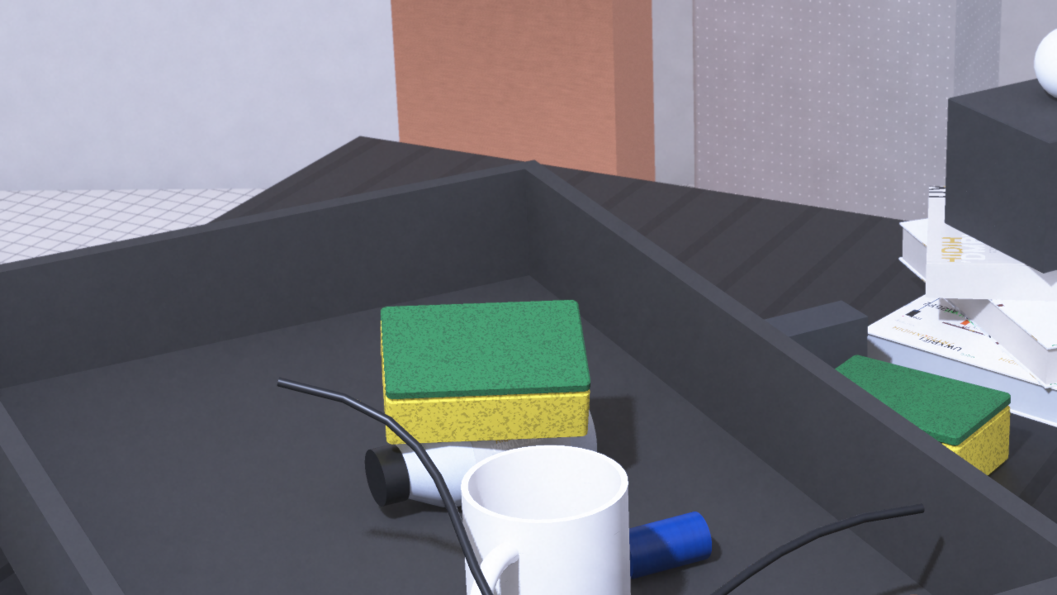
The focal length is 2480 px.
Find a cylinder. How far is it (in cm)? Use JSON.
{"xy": [668, 544], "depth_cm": 121.0}
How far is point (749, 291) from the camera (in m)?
1.548
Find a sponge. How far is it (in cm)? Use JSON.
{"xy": [485, 371], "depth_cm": 124.9}
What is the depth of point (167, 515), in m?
1.297
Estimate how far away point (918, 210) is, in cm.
279.3
